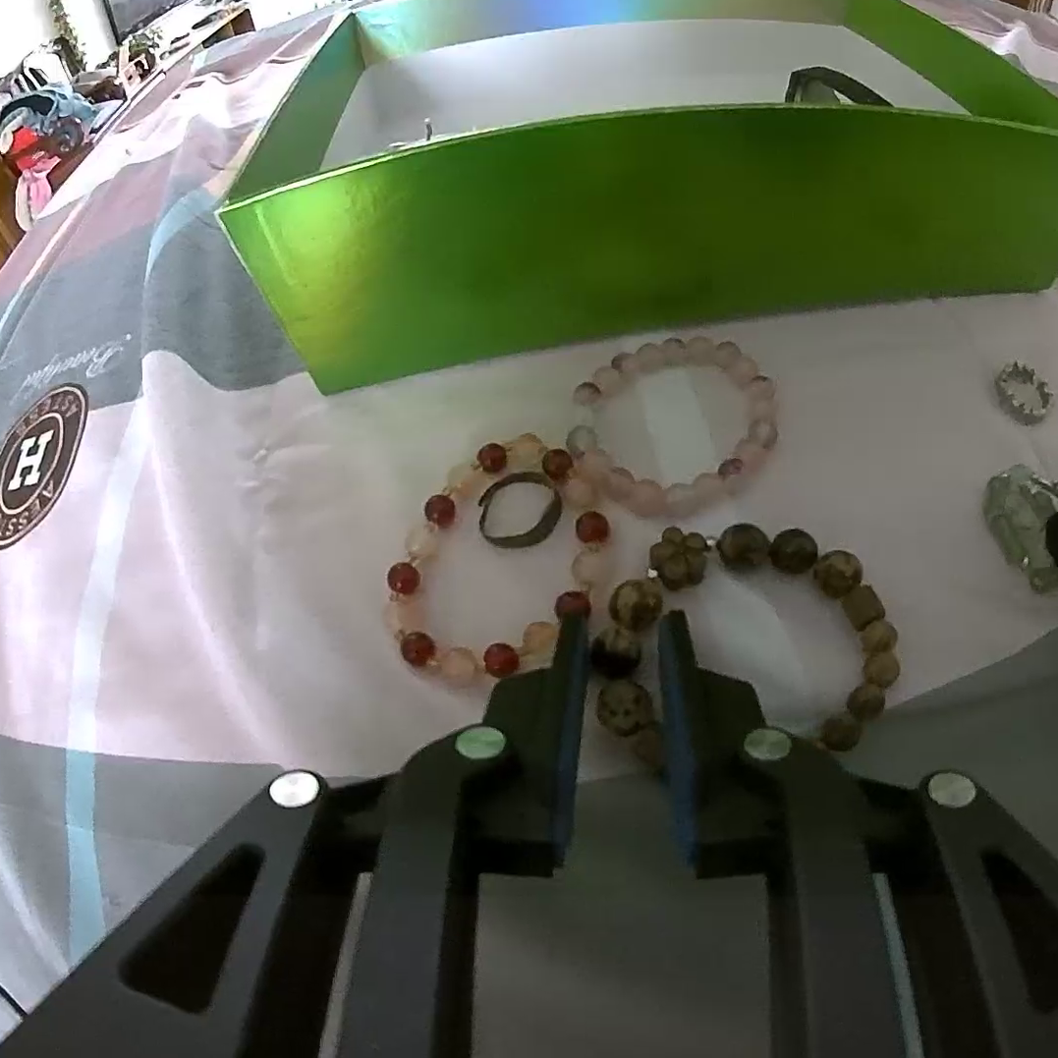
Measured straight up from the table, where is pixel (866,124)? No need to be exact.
It's 3 inches up.
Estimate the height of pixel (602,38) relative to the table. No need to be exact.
Its height is 1 inch.
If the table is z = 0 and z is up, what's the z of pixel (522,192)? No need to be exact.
Its height is 2 inches.
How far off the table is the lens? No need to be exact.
It's 5 inches up.
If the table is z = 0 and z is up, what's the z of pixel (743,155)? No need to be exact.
It's 2 inches up.
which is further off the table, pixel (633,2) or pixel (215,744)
Pixel (633,2) is higher.
